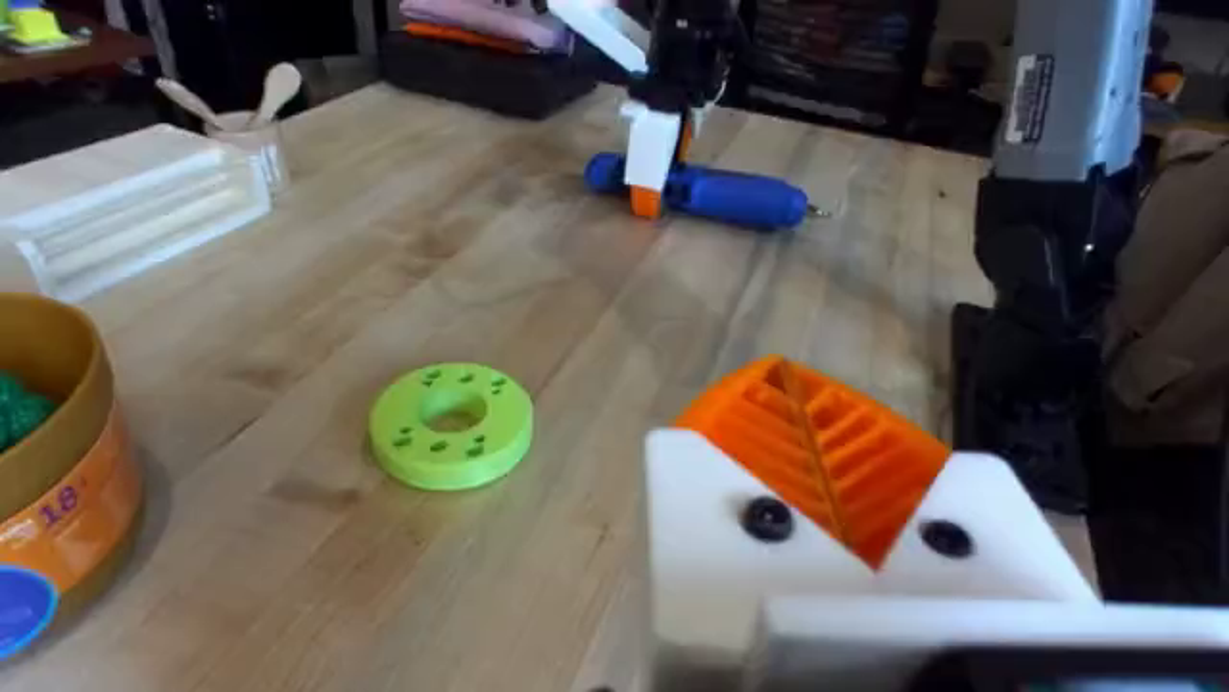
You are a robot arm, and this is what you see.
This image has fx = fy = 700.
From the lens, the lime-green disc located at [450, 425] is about 40.1 cm away.
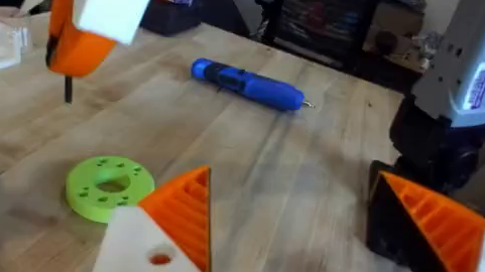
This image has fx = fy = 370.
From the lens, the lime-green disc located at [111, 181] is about 40.1 cm away.
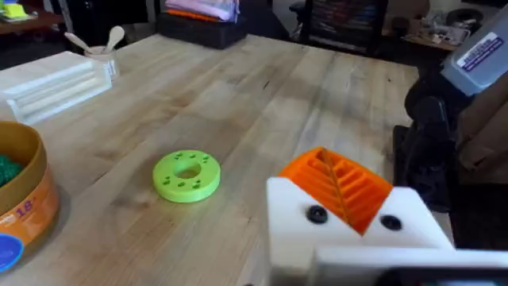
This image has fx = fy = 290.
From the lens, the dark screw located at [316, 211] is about 11.3 cm away.
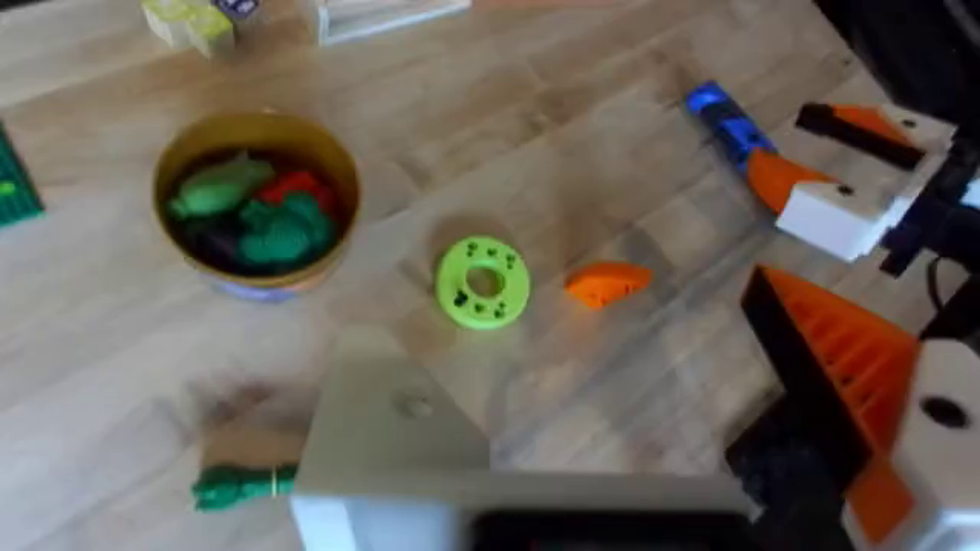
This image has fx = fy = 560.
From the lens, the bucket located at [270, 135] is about 44.5 cm away.
